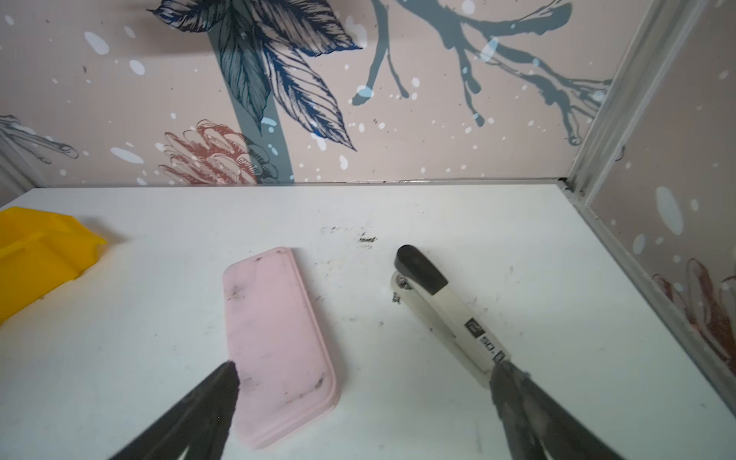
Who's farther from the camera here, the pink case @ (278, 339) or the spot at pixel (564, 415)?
pink case @ (278, 339)
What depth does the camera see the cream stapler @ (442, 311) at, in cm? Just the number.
26.0
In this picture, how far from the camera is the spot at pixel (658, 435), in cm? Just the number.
21.4
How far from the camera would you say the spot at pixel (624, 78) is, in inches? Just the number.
15.1
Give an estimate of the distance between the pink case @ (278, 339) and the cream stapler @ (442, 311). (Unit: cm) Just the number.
16.8
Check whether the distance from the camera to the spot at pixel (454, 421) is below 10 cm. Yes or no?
No.
